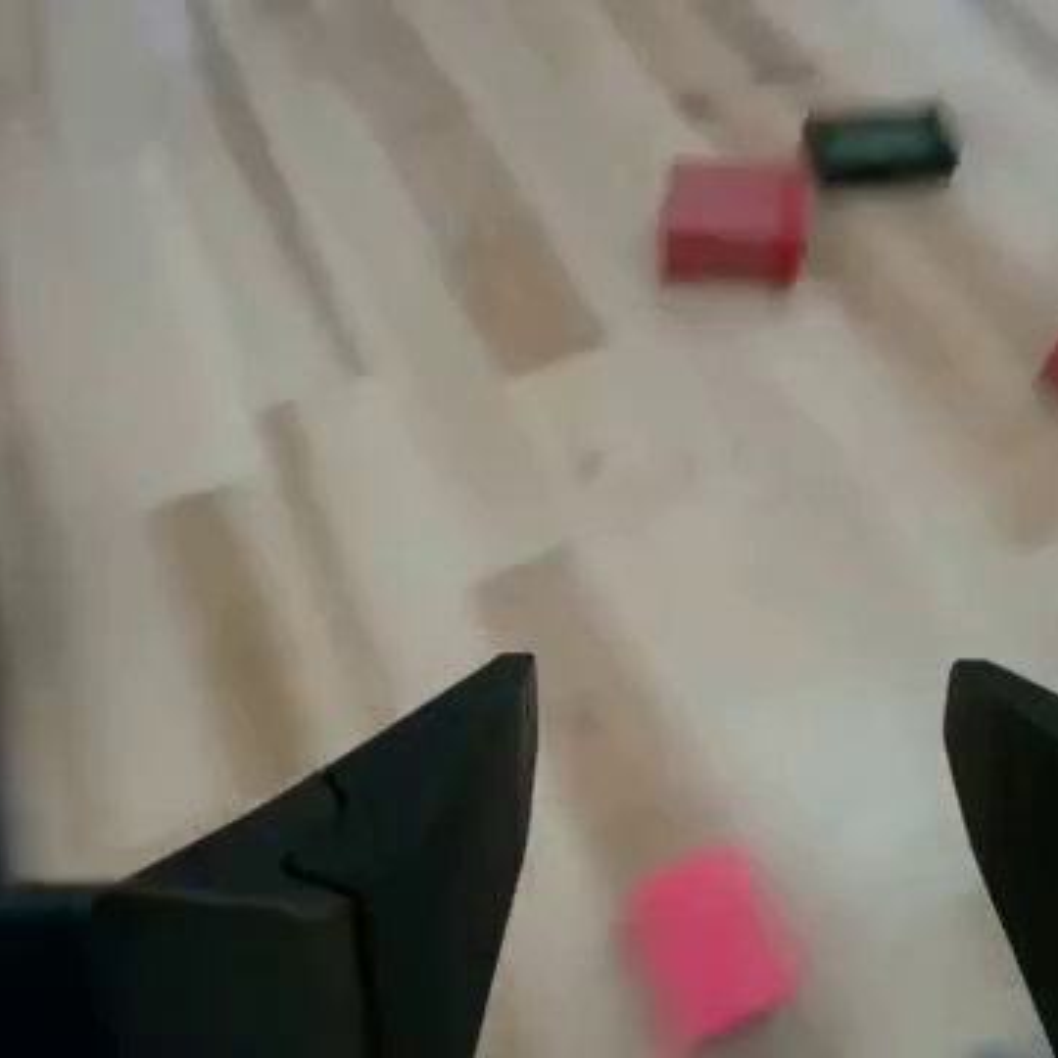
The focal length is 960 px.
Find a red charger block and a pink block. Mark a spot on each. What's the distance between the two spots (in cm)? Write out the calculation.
Red charger block: pixel (736, 207), depth ≈ 37.0 cm
Pink block: pixel (703, 930), depth ≈ 22.8 cm
Difference in the image plane ≈ 22.1 cm
Depth difference = 37.0 − 22.8 = 14.2 cm
Total distance = √(difference in the image plane² + depth difference²) = √(22.1² + 14.2²) = 26.3 cm
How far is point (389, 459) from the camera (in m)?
0.337
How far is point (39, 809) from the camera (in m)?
0.273
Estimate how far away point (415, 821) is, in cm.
6.8
